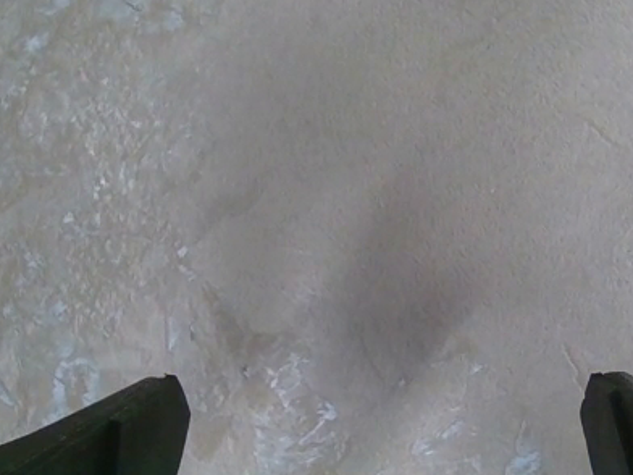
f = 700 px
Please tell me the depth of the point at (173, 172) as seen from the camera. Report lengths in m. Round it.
0.20 m
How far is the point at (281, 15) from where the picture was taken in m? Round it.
0.18 m
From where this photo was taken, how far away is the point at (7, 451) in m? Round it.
0.10 m
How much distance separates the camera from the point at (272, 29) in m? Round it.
0.19 m
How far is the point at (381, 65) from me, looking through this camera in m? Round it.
0.18 m
